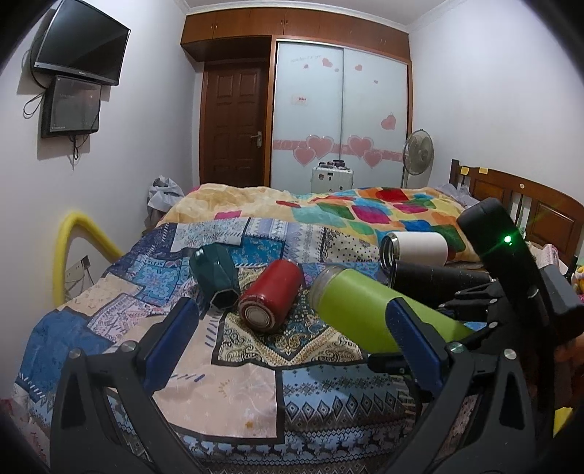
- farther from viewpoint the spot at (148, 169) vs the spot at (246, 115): the spot at (246, 115)
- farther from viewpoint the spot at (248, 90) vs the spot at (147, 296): the spot at (248, 90)
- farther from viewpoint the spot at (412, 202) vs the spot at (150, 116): the spot at (150, 116)
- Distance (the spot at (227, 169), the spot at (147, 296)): 2.53 metres
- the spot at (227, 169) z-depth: 2.73 metres
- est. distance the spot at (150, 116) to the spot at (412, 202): 2.07 metres
